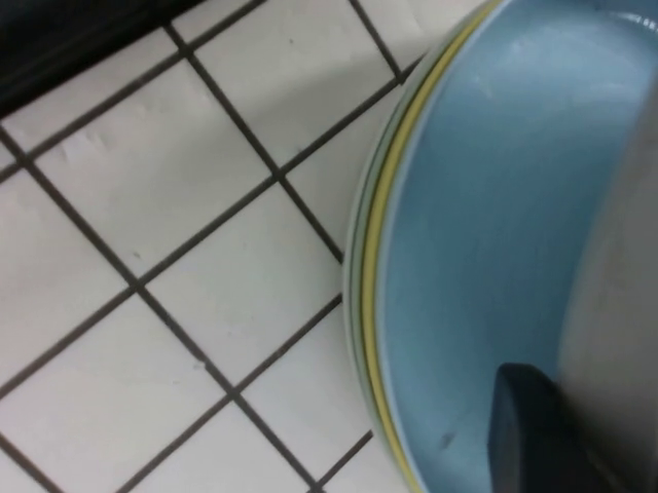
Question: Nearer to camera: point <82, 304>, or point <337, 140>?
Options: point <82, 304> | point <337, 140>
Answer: point <82, 304>

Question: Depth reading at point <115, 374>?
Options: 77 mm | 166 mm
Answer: 166 mm

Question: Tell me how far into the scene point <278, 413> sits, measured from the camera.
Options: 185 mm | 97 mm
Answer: 185 mm

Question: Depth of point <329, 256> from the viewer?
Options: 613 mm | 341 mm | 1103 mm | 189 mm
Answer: 189 mm

